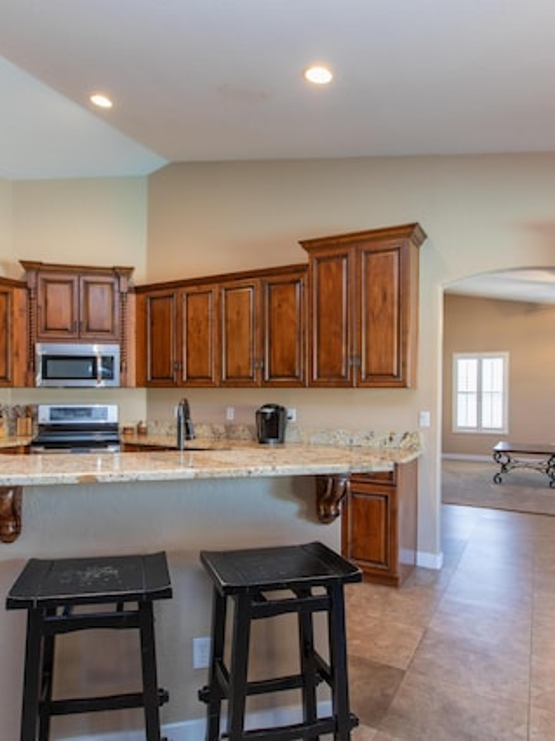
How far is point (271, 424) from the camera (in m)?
4.234
